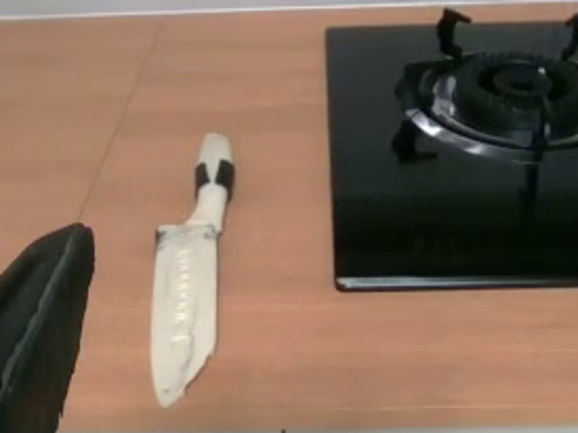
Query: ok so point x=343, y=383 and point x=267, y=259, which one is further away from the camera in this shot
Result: The farther one is point x=267, y=259.
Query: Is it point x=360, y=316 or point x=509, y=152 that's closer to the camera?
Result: Going with point x=360, y=316.
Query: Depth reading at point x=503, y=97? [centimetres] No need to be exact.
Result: Roughly 58 cm.
